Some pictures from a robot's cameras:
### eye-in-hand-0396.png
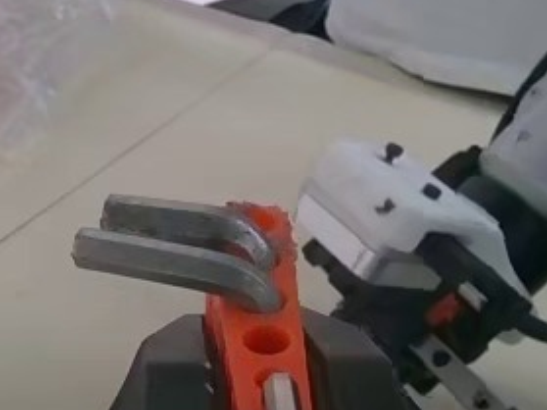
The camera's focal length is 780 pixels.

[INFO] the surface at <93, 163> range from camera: 18.4 inches
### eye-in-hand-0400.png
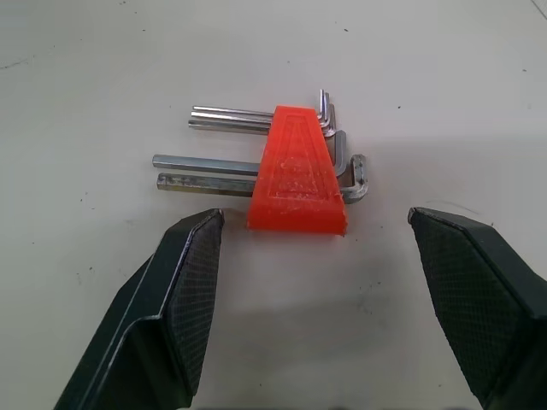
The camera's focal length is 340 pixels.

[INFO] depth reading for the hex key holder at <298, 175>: 4.0 inches
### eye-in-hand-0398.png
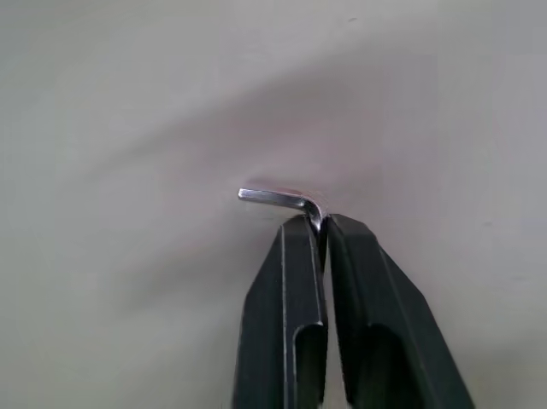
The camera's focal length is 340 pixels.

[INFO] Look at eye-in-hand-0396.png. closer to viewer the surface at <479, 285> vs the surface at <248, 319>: The surface at <248, 319>
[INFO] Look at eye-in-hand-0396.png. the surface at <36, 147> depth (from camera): 18.4 inches
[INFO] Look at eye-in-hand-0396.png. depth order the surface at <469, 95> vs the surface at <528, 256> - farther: The surface at <469, 95>
